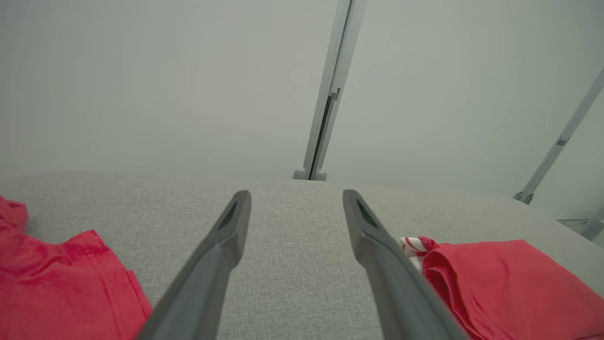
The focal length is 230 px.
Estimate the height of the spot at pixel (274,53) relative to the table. 0.207 meters
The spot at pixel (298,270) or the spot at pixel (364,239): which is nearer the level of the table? the spot at pixel (298,270)
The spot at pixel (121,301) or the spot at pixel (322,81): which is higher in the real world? the spot at pixel (322,81)
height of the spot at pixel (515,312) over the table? 0.021 meters
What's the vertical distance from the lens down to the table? 0.178 meters
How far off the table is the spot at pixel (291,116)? 0.052 meters
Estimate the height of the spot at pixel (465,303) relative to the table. 0.023 meters
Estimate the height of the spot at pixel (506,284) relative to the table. 0.030 meters
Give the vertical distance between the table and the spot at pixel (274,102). 0.086 meters
